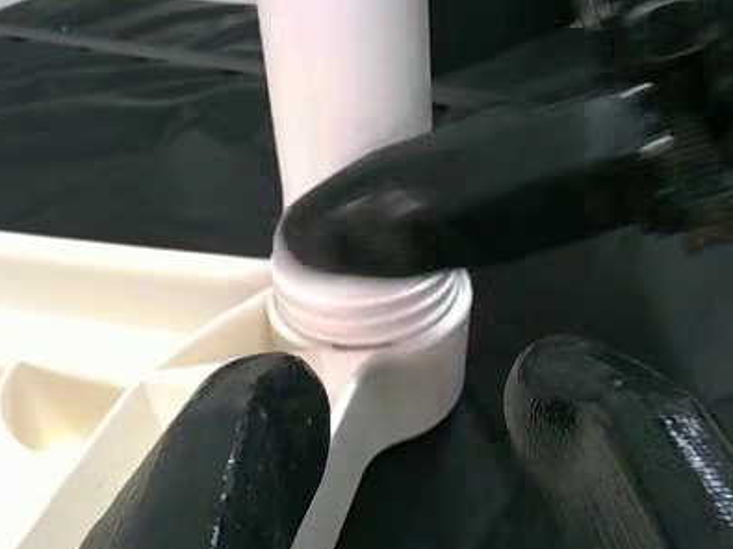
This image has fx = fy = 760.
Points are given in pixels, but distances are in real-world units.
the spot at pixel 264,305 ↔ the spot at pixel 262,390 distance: 108 mm
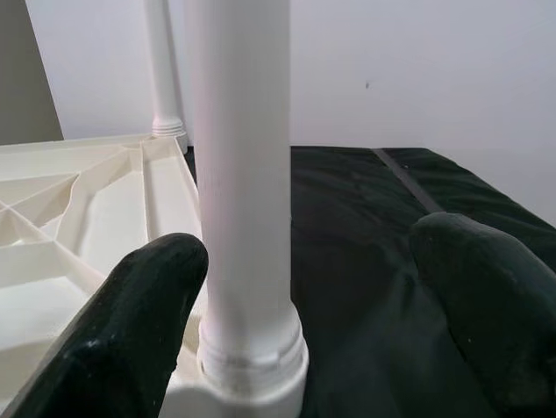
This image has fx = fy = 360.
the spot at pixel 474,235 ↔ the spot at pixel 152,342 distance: 70 mm
